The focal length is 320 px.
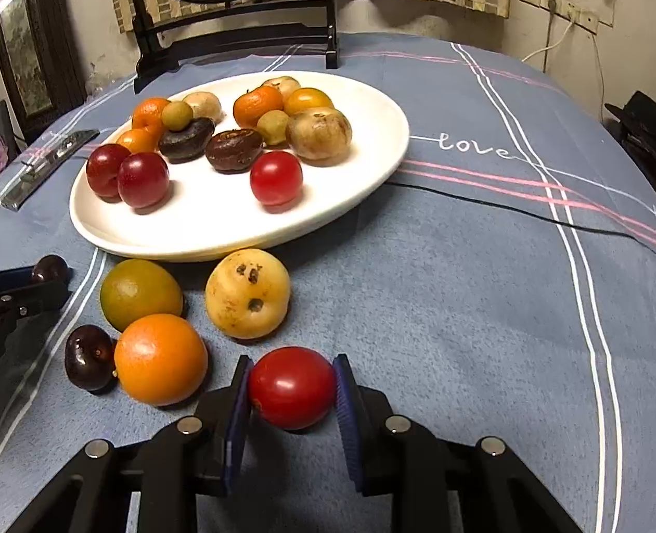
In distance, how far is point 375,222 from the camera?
184mm

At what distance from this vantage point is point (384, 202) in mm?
195

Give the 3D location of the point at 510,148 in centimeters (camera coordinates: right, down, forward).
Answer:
(16.2, -10.4, 23.5)

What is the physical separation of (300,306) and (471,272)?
92 millimetres

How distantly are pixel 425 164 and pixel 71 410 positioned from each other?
271 mm

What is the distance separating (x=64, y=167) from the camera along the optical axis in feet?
0.886

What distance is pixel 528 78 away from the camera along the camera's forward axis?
38.2cm

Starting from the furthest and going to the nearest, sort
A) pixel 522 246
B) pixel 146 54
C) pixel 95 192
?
1. pixel 146 54
2. pixel 95 192
3. pixel 522 246

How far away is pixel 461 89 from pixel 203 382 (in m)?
0.397

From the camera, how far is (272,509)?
91 millimetres

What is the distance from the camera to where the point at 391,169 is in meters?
0.162

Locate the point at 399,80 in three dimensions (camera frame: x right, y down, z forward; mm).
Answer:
(92, -227, 340)

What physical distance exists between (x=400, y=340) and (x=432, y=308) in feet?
0.077

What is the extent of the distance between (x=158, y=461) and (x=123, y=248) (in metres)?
0.112

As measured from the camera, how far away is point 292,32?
1.384 feet

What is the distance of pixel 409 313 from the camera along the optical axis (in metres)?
0.144

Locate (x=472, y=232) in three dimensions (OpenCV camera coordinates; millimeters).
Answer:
(86, -21, 177)

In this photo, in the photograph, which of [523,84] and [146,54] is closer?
[523,84]

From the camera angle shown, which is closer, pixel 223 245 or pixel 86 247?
pixel 223 245

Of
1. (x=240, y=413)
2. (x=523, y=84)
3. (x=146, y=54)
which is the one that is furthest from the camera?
(x=146, y=54)

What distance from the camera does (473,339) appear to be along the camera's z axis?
0.444 feet

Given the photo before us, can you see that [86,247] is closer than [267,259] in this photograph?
No
